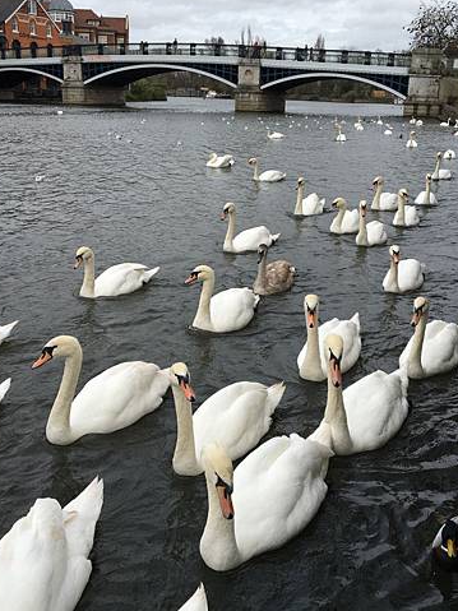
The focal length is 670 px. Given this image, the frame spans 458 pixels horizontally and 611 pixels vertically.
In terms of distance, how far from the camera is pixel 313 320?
7.22 m

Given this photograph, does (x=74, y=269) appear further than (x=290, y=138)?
No

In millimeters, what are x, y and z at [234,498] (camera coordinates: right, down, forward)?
(38, 1439, 5071)

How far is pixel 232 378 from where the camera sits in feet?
25.6

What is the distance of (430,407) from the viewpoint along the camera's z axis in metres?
7.14

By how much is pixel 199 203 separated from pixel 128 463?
12240 millimetres

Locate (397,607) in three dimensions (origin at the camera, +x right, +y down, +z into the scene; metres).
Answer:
(1.13, 2.03, 4.59)

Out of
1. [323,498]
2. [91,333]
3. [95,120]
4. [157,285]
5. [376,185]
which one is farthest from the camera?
[95,120]

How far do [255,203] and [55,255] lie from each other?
285 inches

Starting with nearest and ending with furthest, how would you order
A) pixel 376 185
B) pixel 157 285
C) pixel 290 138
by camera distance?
pixel 157 285 → pixel 376 185 → pixel 290 138

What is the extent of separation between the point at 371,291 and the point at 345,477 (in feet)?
17.5

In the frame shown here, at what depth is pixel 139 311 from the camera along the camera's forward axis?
9806 mm

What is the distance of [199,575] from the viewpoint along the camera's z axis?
15.9 feet

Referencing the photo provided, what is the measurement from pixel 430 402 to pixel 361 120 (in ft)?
168

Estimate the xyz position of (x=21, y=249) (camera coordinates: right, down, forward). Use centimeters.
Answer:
(-393, -106, 1270)

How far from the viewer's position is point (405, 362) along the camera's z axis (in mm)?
7672

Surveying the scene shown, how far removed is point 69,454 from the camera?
6288mm

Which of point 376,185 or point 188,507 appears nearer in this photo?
point 188,507

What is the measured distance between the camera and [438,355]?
779 centimetres

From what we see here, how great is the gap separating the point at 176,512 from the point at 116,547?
24.0 inches

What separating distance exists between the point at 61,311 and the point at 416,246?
7.57 metres

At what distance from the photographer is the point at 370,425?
6306mm

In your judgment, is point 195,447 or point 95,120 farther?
point 95,120
